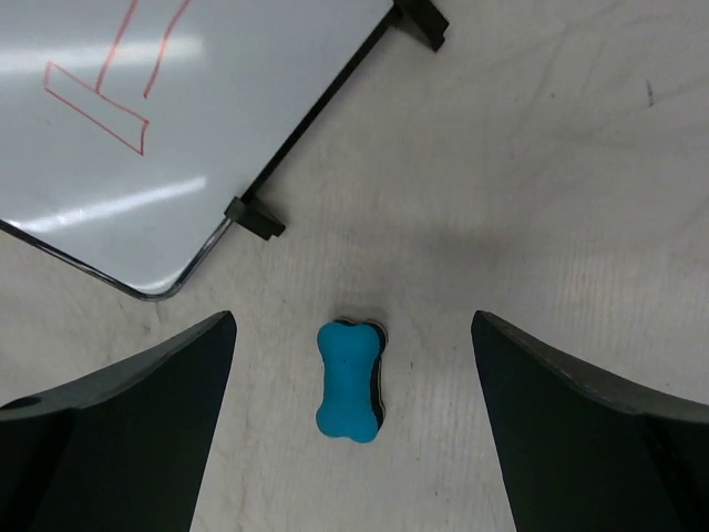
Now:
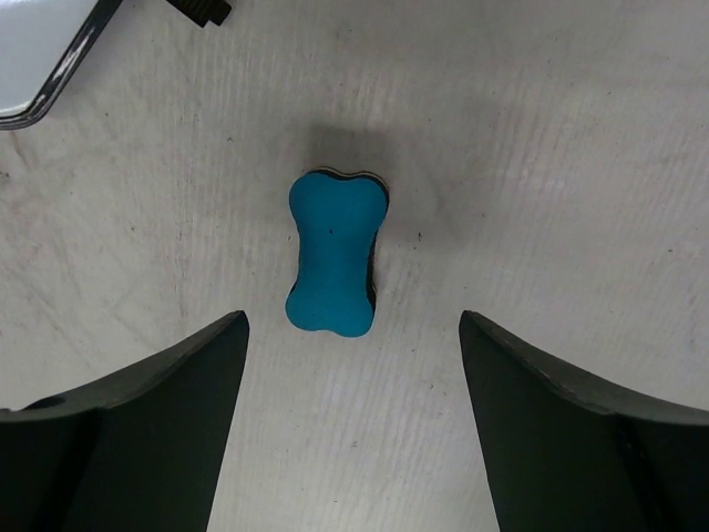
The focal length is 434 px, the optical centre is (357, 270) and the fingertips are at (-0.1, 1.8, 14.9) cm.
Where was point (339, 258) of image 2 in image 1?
[350, 380]
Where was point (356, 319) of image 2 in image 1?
[365, 427]
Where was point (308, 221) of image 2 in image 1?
[329, 353]
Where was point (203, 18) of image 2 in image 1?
[267, 235]
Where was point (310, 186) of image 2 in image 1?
[330, 330]
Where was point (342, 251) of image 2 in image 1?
[352, 374]
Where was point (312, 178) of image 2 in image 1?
[331, 325]
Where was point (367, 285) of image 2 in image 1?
[372, 400]
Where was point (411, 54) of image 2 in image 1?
[393, 245]
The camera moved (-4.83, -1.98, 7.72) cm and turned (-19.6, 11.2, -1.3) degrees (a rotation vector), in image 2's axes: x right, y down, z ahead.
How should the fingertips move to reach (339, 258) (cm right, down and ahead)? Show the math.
Match in image 1: (350, 380)
Lens distortion: small
Without the rotation = (350, 380) rotated by (19.6, -11.2, 1.3) degrees = (263, 228)
Parallax in x = 263 - 339 = -76 px
Pixels from centre = 263 - 357 = -94 px
Depth = (focal length · move right - pixels from centre · move ahead) / parallax = (434 · (-4.83) - (-94) · 7.72) / (-76) = (-2096.22 - (-725.68)) / (-76) = -1370.54 / (-76) = 18.0 cm
Right of the camera = (x - centre x) · depth / focal length = (339 - 357) · 18.0 / 434 = -0.7 cm
Down from the camera = (y - centre y) · depth / focal length = (258 - 270) · 18.0 / 434 = -0.5 cm
From the fingertips = (right, down, depth) - fingertips = (-0.7, -0.5, 18.0) - (-0.1, 1.8, 14.9) = (-0.6, -2.3, 3.1) cm
Between the fingers? no
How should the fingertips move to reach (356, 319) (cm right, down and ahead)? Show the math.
Match in image 1: (365, 427)
Lens distortion: small
Without the rotation = (365, 427) rotated by (19.6, -11.2, 1.3) degrees = (279, 272)
Parallax in x = 279 - 356 = -77 px
Pixels from centre = 279 - 357 = -78 px
Depth = (focal length · move right - pixels from centre · move ahead) / parallax = (434 · (-4.83) - (-78) · 7.72) / (-77) = (-2096.22 - (-602.16)) / (-77) = -1494.06 / (-77) = 19.4 cm
Right of the camera = (x - centre x) · depth / focal length = (356 - 357) · 19.4 / 434 = 0.0 cm
Down from the camera = (y - centre y) · depth / focal length = (319 - 270) · 19.4 / 434 = 2.2 cm
From the fingertips = (right, down, depth) - fingertips = (0.0, 2.2, 19.4) - (-0.1, 1.8, 14.9) = (0.1, 0.4, 4.5) cm
Between the fingers? no
